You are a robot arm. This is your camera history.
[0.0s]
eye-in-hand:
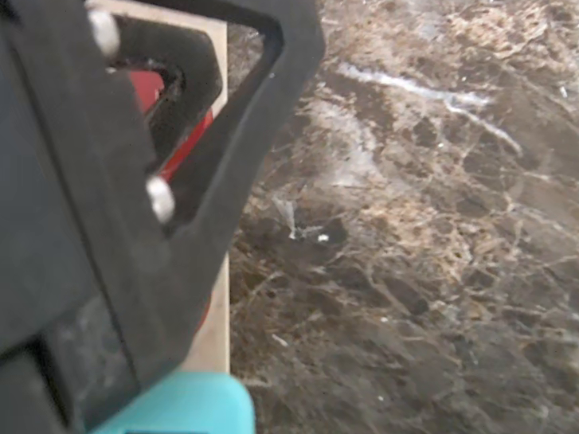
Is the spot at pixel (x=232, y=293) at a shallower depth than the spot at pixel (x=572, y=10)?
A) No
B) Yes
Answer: B) Yes
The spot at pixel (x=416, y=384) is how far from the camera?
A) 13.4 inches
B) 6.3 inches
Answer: B) 6.3 inches
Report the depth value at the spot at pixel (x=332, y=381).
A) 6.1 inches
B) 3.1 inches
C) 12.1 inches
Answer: A) 6.1 inches
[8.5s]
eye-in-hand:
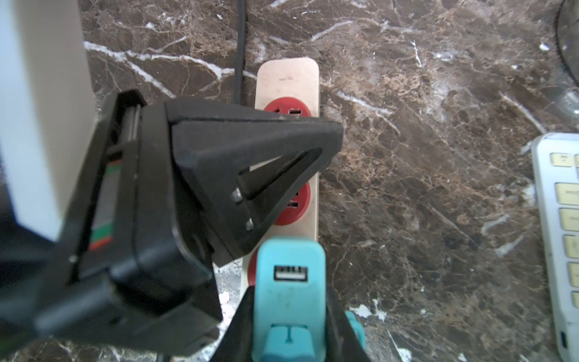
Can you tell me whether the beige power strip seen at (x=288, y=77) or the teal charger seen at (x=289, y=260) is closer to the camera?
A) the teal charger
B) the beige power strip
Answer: A) the teal charger
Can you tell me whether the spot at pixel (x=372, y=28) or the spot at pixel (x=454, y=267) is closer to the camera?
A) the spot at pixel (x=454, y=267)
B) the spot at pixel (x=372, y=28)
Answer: A) the spot at pixel (x=454, y=267)
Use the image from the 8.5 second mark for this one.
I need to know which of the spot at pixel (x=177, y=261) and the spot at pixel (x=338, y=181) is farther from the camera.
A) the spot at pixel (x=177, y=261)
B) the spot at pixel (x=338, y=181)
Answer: B) the spot at pixel (x=338, y=181)
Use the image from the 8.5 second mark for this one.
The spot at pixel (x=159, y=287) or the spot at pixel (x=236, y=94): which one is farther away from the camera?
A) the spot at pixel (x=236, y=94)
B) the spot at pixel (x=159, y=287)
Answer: A) the spot at pixel (x=236, y=94)
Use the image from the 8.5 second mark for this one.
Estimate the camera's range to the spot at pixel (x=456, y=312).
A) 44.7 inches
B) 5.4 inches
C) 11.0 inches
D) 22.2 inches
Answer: B) 5.4 inches
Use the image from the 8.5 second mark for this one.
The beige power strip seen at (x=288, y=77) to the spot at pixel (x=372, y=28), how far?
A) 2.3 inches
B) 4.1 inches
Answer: B) 4.1 inches
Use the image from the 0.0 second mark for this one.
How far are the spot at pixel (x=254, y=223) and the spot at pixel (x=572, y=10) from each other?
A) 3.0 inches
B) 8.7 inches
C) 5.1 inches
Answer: C) 5.1 inches
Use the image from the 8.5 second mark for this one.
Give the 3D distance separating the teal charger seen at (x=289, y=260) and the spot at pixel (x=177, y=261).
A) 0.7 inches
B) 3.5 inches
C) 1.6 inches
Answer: C) 1.6 inches
